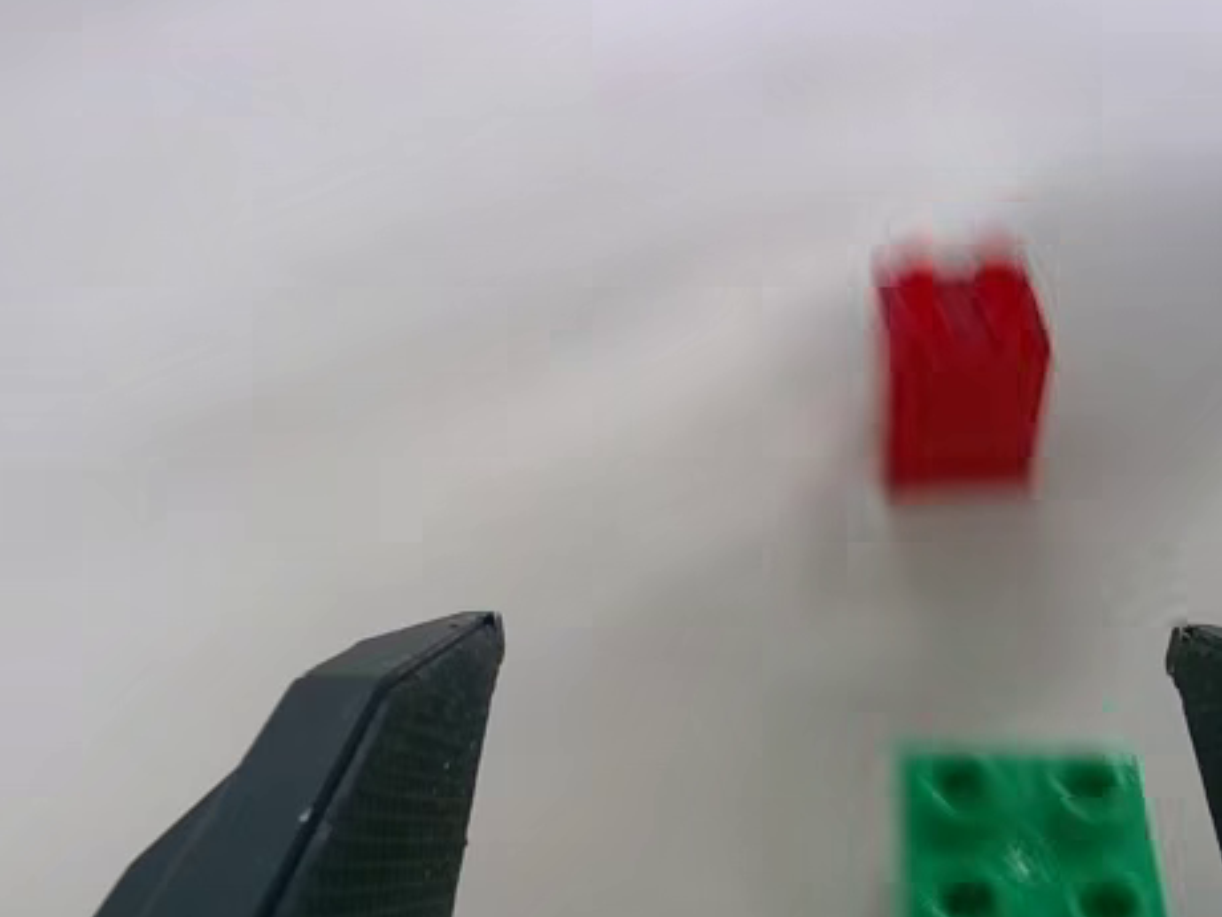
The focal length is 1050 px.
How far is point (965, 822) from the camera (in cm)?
13.4
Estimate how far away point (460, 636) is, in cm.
9.4
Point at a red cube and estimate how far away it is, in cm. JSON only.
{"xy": [965, 338], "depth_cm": 20.4}
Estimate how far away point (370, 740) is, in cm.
7.1
